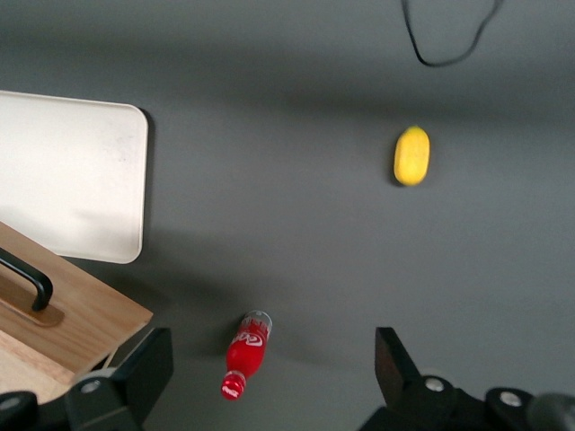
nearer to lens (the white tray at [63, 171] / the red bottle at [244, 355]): red bottle
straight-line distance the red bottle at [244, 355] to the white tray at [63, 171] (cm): 43.7
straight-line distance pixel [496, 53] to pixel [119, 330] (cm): 65.0
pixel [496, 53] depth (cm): 53.0
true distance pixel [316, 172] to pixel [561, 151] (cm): 39.1
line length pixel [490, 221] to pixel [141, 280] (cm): 60.3
